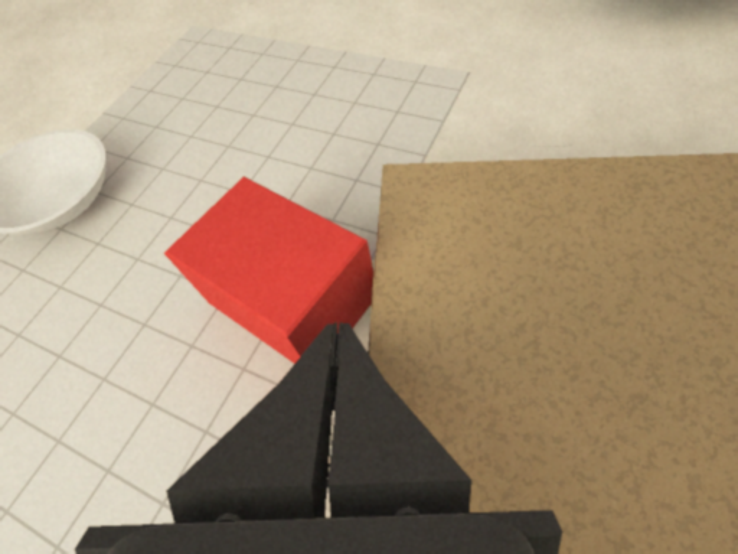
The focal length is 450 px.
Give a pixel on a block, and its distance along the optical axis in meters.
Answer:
[276,267], 0.170 meters

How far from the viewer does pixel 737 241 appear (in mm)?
172

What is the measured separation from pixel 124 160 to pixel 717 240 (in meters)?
0.312

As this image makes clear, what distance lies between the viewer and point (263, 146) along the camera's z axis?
0.900 ft

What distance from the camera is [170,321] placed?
0.218 meters

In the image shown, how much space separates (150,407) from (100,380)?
1.22 inches

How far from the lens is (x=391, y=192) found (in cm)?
20.4

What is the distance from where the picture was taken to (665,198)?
0.185m

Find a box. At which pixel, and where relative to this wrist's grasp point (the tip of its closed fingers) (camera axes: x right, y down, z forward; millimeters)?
(572, 338), offset (83, -3, -11)

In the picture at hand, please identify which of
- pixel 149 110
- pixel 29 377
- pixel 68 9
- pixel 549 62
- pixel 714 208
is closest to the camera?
pixel 714 208

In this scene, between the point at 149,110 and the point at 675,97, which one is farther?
the point at 149,110

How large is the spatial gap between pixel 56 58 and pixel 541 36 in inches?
14.34

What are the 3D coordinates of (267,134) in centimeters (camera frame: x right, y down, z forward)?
(-6.3, -8.8, 27.9)

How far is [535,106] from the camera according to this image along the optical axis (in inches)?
10.42

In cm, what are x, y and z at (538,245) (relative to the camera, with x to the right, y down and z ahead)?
(6.8, -1.2, 18.1)

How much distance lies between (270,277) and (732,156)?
200 millimetres

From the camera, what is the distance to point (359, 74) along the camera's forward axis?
299 millimetres

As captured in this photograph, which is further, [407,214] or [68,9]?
[68,9]

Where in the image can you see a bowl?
[49, 181]

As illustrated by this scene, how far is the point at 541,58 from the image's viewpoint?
0.939 feet
